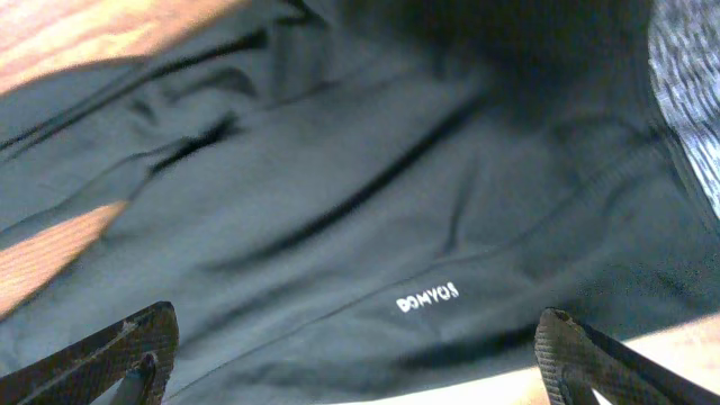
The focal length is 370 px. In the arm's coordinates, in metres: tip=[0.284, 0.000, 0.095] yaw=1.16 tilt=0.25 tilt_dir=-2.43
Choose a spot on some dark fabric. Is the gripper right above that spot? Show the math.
Dark fabric: at (376, 158)
Where the gripper would land: (404, 203)
Error right in the picture ≈ -0.016 m
Error up in the picture ≈ 0.024 m
Picture right, in the arm's axes = (cos(yaw), sin(yaw)) = (cos(1.16), sin(1.16)) = (0.399, 0.917)
Picture up, in the arm's axes = (-sin(yaw), cos(yaw)) = (-0.917, 0.399)
Move = error right · picture right + error up · picture up = -0.016 · (0.399, 0.917) + 0.024 · (-0.917, 0.399) = (-0.028, -0.005) m
Target = tip + move = (0.284, 0.000) + (-0.028, -0.005) = (0.256, -0.005) m
Length of the move = √((-0.028)² + (-0.005)²) = 0.028 m
Lined up (within 0.02 m)? 0.028 ≥ 0.02, so no
